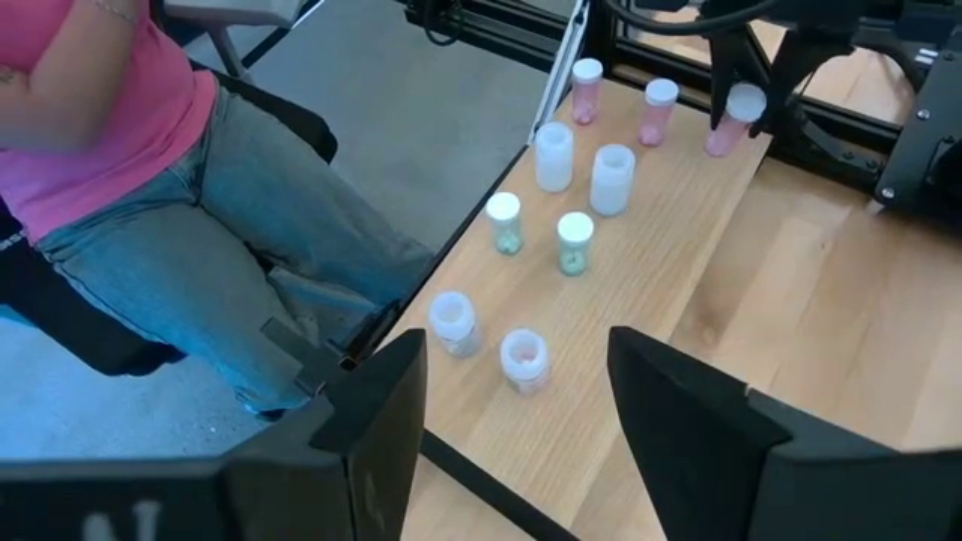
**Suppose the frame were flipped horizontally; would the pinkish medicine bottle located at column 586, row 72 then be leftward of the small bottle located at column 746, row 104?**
no

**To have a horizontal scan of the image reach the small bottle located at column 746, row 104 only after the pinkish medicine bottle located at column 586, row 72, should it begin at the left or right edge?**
left

